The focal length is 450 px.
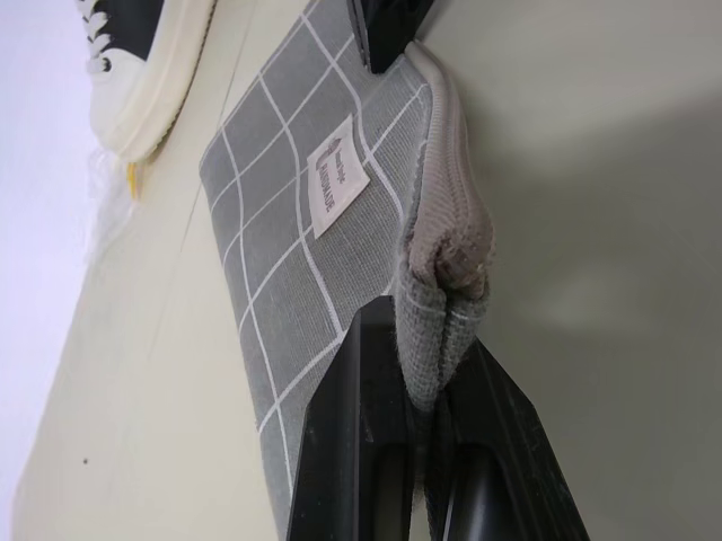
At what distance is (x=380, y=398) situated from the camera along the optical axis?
62 mm

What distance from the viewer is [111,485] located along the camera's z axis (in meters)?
0.297

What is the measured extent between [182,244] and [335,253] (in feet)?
0.675

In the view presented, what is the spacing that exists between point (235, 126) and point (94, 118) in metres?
0.261

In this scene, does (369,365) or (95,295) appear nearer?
(369,365)

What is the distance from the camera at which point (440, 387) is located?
6.4 centimetres

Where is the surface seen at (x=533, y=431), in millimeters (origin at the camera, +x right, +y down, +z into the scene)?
(24, 22, 61)

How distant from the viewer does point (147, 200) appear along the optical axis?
42.7cm

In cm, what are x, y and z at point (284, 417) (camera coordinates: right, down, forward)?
(-2.2, 4.3, 13.4)

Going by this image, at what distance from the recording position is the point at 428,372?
0.063 meters

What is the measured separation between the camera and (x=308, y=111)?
181 millimetres

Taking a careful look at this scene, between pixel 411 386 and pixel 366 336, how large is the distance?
0.039 feet

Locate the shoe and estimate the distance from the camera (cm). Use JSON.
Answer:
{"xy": [134, 56], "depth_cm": 37.2}

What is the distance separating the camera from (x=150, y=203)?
1.345ft

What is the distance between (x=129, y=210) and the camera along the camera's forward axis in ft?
1.546

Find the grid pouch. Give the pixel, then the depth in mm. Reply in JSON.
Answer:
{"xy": [328, 214], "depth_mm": 145}

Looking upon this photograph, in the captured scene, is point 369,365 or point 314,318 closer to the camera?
point 369,365

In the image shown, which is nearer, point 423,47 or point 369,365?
point 369,365

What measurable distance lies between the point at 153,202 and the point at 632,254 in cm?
40.0
